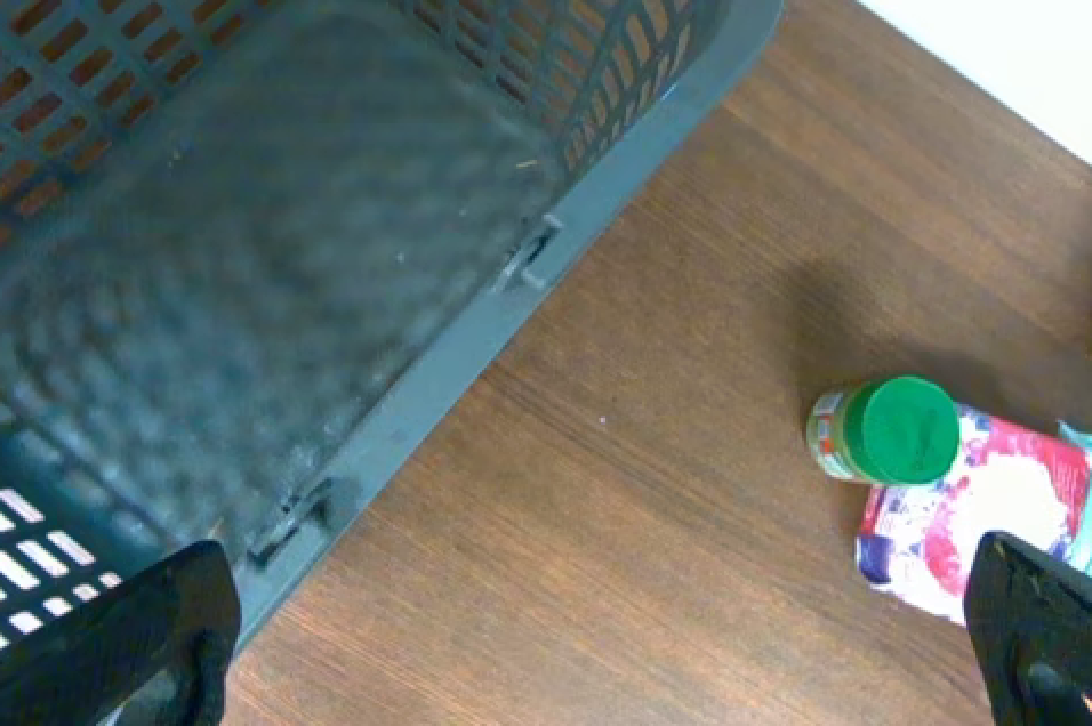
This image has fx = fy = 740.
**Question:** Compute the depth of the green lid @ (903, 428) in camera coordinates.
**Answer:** 44.9 cm

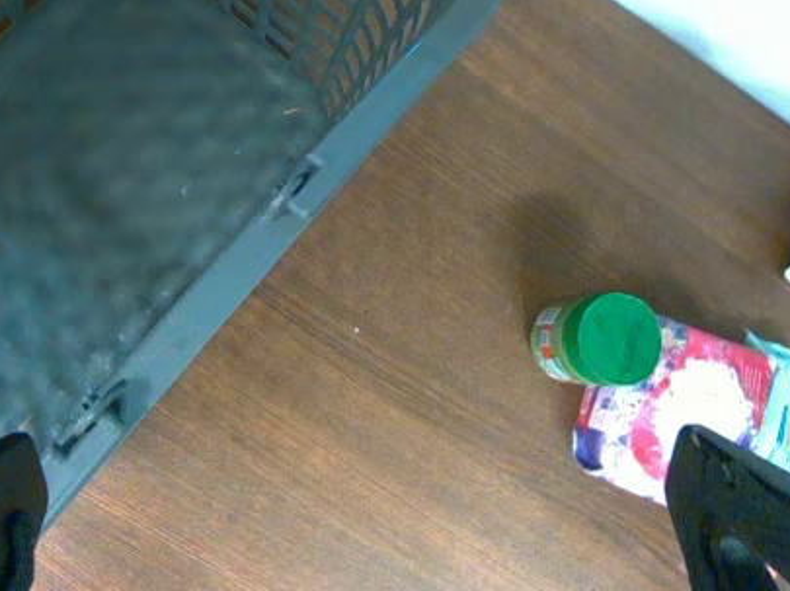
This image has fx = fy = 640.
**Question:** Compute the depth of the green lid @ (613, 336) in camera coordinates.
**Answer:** 44.9 cm

